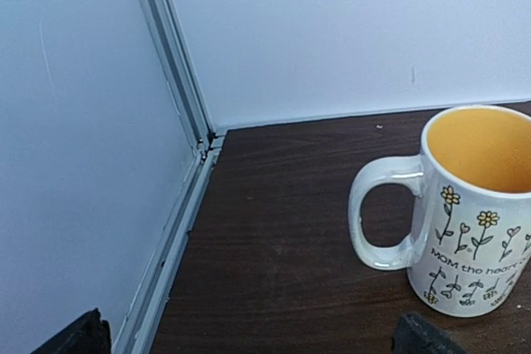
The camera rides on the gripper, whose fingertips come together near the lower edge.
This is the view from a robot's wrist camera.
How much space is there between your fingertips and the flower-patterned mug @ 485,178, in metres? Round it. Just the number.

0.20

